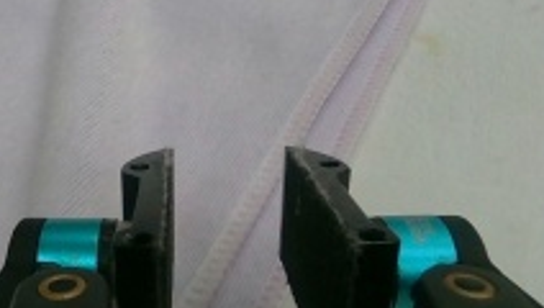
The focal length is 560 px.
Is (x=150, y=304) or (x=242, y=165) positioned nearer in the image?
(x=150, y=304)

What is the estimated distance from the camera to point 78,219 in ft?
0.270

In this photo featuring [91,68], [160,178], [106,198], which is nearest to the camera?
[160,178]

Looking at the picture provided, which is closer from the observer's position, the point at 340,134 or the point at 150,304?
the point at 150,304

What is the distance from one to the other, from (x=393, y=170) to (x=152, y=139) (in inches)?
2.69

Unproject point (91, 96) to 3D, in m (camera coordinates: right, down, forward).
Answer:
(-0.058, -0.019, 0.173)

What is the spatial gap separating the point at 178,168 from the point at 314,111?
0.144 feet

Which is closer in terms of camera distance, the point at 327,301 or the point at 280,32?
the point at 327,301

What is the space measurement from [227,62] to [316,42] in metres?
0.030

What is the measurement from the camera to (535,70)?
0.183 meters

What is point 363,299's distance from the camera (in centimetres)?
7.6

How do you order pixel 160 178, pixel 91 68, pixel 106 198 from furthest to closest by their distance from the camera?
pixel 91 68 > pixel 106 198 > pixel 160 178

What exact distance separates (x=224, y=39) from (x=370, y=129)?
0.188 ft

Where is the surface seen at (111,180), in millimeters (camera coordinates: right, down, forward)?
(-46, 8, 154)

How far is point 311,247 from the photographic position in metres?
0.091

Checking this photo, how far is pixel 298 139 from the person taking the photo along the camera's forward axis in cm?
16.5

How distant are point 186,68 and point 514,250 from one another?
0.347ft

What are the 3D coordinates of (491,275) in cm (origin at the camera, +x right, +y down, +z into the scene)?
(2.7, 1.5, 7.5)

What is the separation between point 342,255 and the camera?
0.079 metres

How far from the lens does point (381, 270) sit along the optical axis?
0.075m

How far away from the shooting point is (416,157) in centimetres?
16.2

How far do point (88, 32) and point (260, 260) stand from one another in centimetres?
10.5

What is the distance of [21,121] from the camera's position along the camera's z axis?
0.166 meters
